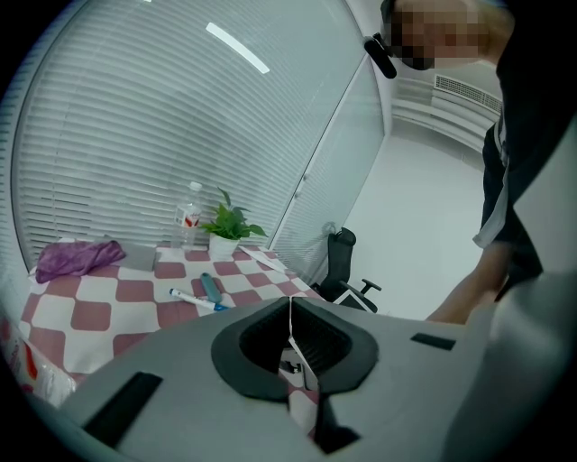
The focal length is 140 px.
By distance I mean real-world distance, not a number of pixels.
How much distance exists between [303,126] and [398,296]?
1897 mm

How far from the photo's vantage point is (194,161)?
348 mm

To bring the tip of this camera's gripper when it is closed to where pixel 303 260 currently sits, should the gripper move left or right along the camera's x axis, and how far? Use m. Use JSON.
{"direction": "right", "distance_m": 0.122}

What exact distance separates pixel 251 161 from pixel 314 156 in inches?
14.61

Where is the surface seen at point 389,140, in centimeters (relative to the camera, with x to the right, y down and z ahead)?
(134.5, -120.5, 138.5)

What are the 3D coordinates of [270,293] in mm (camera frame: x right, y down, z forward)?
(-60, 204, 408)

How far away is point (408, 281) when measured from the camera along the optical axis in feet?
4.02

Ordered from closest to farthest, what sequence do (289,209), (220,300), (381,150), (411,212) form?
(220,300), (289,209), (411,212), (381,150)

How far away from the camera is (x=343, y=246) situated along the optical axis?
1476mm

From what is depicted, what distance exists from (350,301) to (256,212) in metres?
0.56

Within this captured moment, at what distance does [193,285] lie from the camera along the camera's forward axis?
0.29 meters

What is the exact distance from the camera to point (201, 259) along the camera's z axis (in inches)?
15.75

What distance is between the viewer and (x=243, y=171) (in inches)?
19.14

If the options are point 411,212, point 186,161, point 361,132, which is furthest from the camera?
point 411,212

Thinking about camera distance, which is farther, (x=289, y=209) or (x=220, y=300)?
(x=289, y=209)

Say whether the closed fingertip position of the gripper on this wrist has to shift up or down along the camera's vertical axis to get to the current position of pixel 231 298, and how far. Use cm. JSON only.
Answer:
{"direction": "down", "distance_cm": 12.7}

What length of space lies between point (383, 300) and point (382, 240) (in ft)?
2.41

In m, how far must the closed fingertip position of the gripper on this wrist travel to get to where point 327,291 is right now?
1.40

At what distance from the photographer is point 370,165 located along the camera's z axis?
1435mm

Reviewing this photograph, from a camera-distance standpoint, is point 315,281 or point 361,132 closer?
point 361,132

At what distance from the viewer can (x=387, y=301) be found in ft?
4.30

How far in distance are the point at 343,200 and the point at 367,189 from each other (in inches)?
20.72

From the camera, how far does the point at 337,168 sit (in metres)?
0.94

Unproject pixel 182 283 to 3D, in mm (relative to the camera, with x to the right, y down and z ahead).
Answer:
(-270, 136, 277)

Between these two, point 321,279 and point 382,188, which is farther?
point 321,279

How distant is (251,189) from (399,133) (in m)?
2.19

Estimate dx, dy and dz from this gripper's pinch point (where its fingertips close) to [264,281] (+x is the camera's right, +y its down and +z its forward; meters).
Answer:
(-0.095, 0.128, 0.342)
